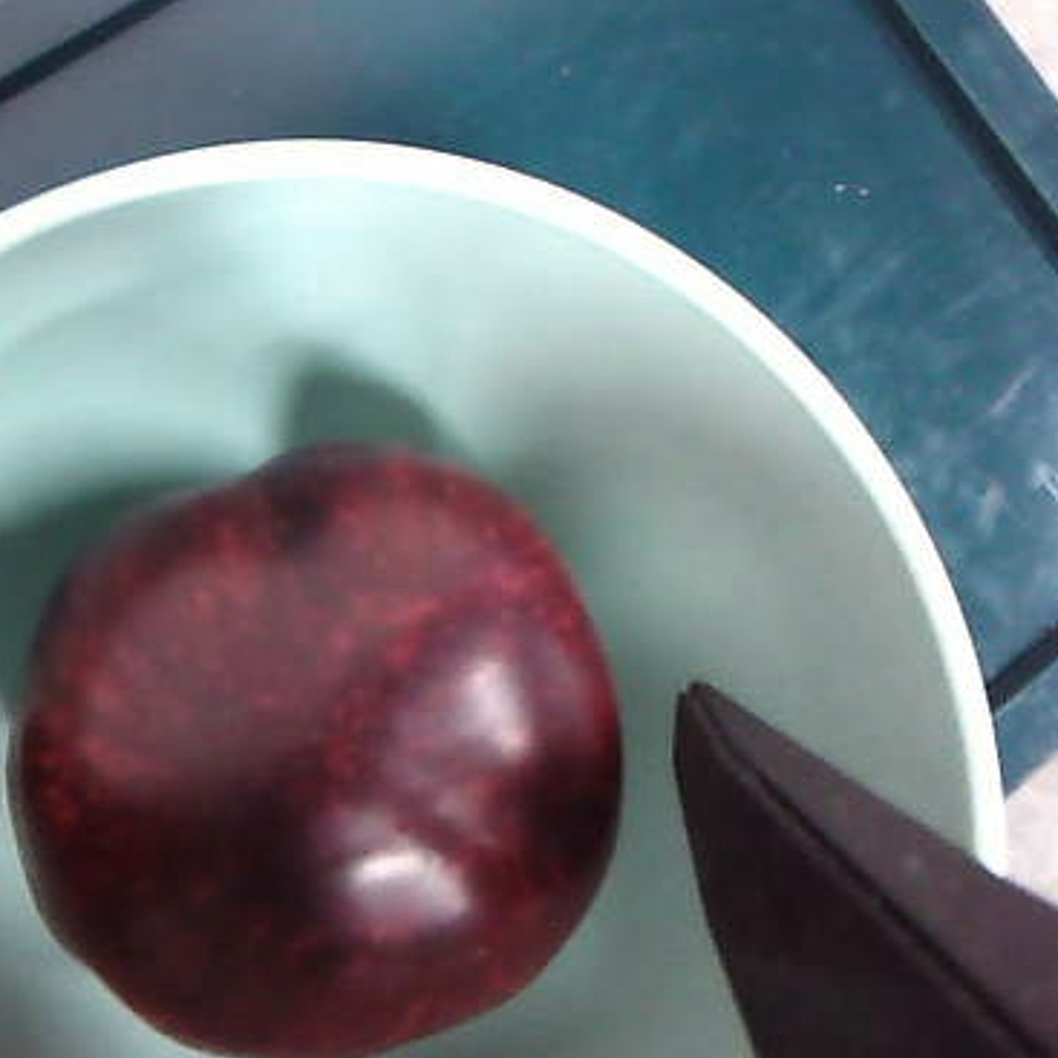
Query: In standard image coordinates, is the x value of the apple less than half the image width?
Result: yes
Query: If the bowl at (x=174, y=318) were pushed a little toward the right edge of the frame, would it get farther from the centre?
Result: no
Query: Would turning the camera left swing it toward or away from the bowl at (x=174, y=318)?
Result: toward
